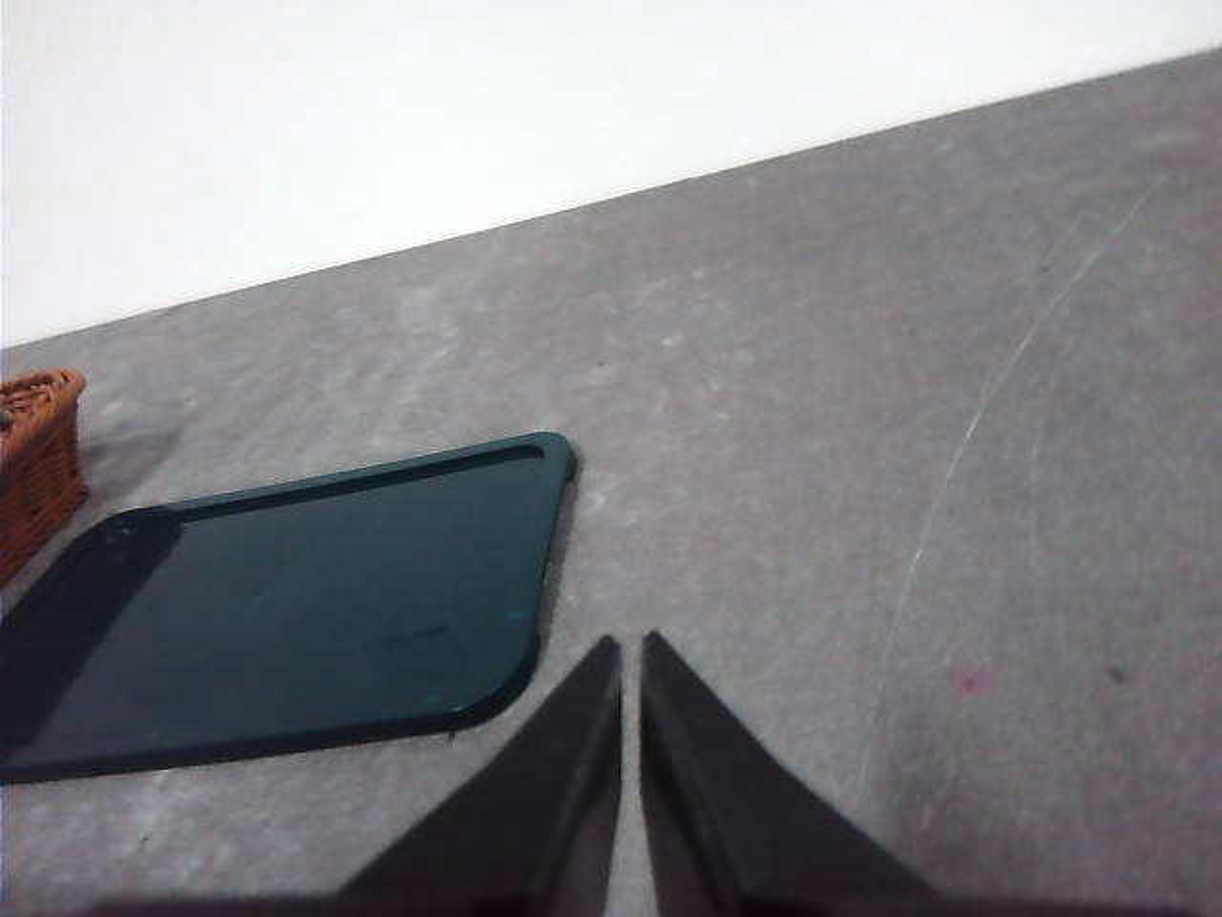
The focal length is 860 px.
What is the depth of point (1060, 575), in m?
0.265
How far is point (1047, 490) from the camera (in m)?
0.297
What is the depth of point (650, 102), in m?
0.659
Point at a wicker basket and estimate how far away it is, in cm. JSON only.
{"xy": [41, 463], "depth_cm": 45.7}
